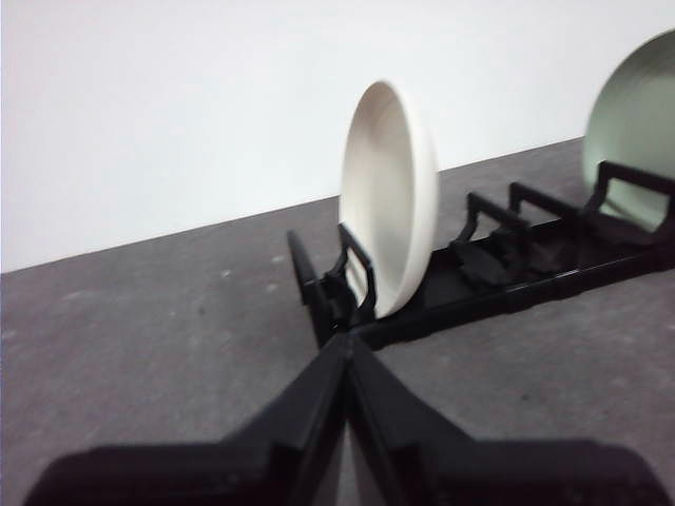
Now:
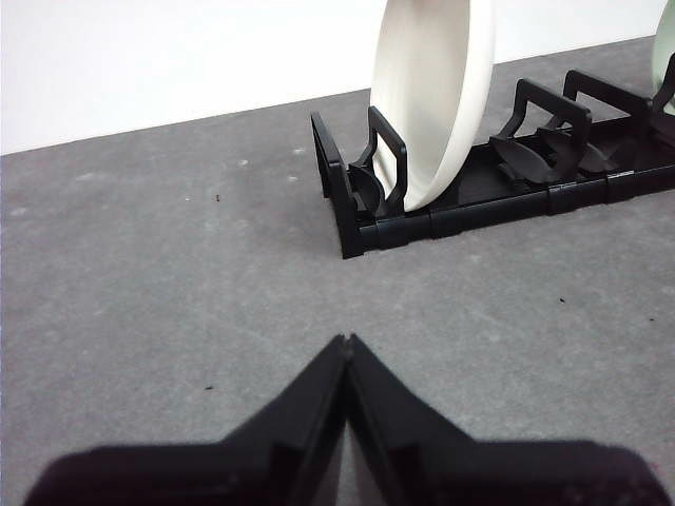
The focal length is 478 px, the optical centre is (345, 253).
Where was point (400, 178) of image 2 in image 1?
[370, 288]
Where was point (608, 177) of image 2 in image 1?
[555, 277]
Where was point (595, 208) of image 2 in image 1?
[549, 304]
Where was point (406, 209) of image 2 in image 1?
[378, 316]
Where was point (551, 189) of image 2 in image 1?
[506, 290]
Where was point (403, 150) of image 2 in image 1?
[371, 265]
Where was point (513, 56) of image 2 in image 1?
[467, 161]
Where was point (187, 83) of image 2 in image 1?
[171, 200]
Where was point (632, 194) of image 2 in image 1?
[581, 289]
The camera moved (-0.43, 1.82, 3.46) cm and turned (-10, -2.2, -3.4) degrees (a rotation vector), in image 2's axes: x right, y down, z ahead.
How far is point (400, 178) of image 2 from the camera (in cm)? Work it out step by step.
In image 1: (370, 288)
Lens distortion: small
Corrected for the turn = (370, 288) rotated by (10, 2.2, 3.4) degrees = (389, 206)
Disparity in y = 206 - 178 = 28 px
Pixels from centre = 206 - 253 = -47 px
Depth = (focal length * move down - pixels from centre * move ahead) / disparity = (478 * 1.82 - (-47) * 3.46) / 28 = (869.96 - (-162.62)) / 28 = 1032.58 / 28 = 36.9 cm
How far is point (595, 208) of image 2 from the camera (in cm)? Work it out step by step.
In image 1: (549, 304)
Lens distortion: small
Corrected for the turn = (549, 304) rotated by (10, 2.2, 3.4) degrees = (569, 233)
Disparity in x = 569 - 595 = -26 px
Pixels from centre = 569 - 345 = 224 px
Depth = (focal length * move right - pixels from centre * move ahead) / disparity = (478 * (-0.43) - 224 * 3.46) / (-26) = (-205.54 - 775.04) / (-26) = -980.58 / (-26) = 37.7 cm
